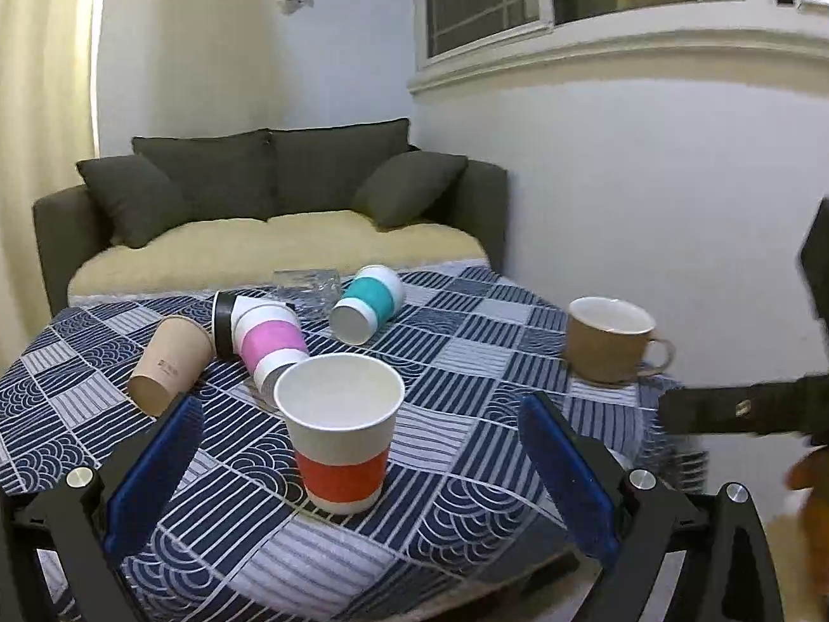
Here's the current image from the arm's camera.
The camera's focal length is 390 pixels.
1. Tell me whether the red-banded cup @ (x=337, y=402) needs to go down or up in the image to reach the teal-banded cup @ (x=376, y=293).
up
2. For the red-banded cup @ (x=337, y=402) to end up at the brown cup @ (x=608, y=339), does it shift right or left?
right
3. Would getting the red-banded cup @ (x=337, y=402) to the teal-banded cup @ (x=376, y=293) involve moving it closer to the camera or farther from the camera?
farther
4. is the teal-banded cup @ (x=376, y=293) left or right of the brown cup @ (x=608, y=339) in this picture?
left
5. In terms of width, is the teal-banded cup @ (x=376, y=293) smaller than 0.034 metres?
no
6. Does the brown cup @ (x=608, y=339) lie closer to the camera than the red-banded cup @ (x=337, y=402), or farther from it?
farther
